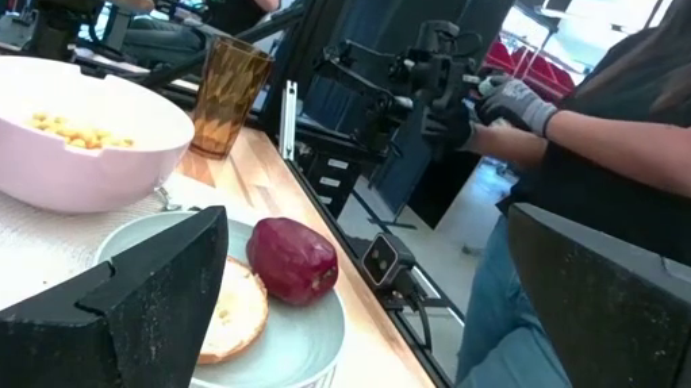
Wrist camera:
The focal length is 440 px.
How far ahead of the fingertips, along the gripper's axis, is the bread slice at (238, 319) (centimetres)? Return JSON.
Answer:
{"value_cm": 14.8}
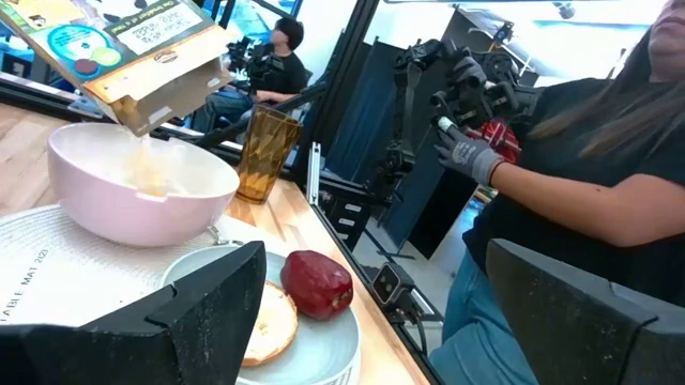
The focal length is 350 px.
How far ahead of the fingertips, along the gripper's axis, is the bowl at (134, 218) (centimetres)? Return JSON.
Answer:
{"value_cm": 19.0}
